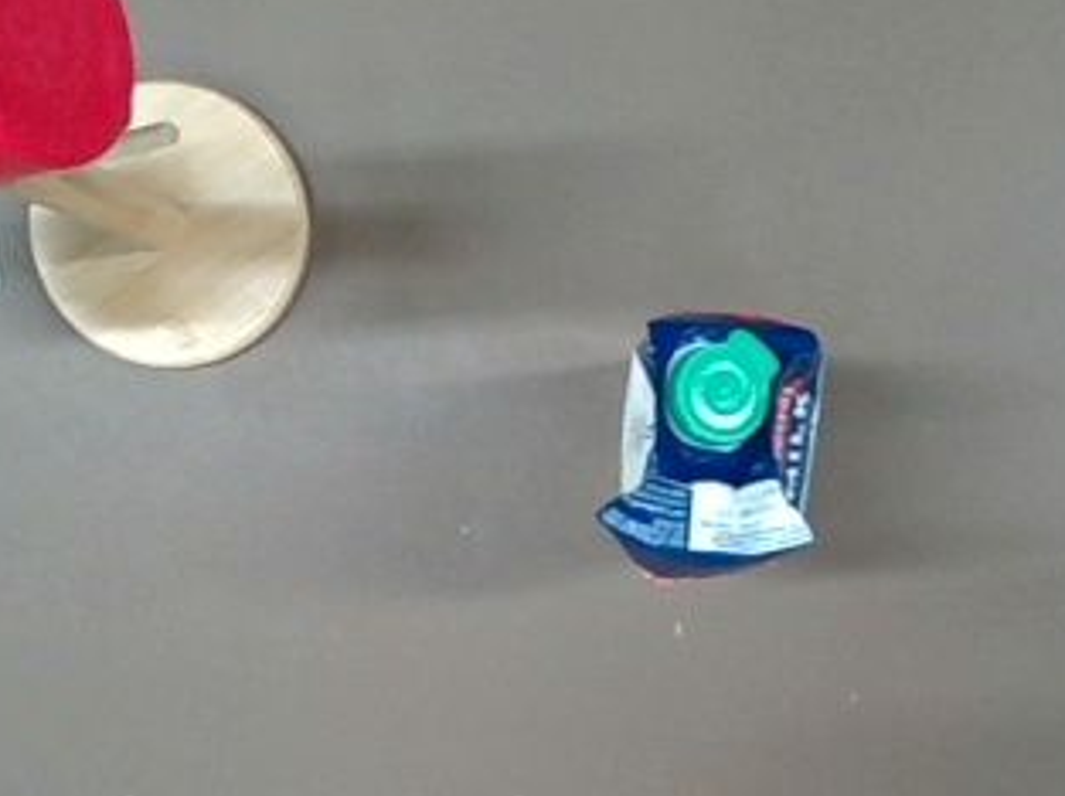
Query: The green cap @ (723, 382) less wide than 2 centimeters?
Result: Nope
